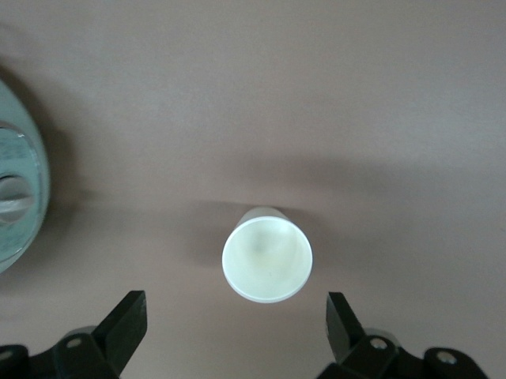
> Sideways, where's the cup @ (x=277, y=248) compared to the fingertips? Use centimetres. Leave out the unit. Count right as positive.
3.4
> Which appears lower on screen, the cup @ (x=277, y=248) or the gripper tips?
the gripper tips
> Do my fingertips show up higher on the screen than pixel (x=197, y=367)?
yes
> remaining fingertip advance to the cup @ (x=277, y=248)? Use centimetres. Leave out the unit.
17.8
